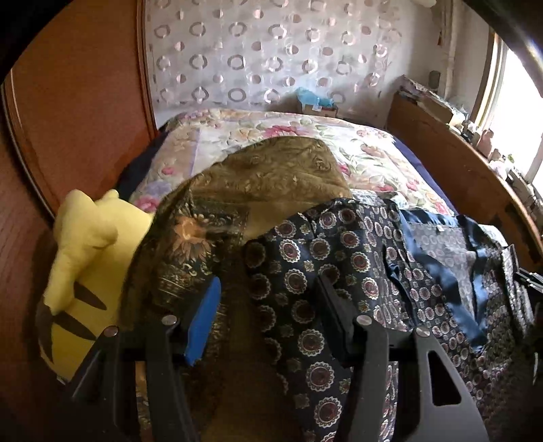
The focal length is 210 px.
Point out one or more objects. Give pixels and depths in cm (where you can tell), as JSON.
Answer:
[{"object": "bright window", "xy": [520, 112]}, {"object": "navy medallion-print garment", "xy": [305, 272], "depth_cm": 12.2}, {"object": "brown-gold patterned cloth", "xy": [271, 180], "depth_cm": 18.5}, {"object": "reddish wooden panel", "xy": [74, 129]}]

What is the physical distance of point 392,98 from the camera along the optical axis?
1.52 metres

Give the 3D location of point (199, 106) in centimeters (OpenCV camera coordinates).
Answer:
(-58.2, -107.5, 155.9)

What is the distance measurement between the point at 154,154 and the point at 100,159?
9.48 inches

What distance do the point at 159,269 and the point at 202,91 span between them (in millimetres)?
1866

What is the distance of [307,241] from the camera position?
0.14m

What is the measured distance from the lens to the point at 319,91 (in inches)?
60.46

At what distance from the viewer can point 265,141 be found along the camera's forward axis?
0.738ft

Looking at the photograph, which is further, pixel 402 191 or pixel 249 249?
pixel 402 191

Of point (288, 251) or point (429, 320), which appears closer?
point (288, 251)

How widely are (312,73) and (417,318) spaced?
6.305ft

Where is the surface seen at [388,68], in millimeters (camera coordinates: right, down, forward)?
(1141, -1496, 1278)

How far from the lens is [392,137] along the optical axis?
3.760 feet

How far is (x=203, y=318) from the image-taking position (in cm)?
8.4

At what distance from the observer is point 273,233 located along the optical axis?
136 mm

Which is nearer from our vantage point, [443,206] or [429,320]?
[429,320]

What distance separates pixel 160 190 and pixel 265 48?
153.8 cm

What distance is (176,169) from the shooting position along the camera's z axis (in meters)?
0.61
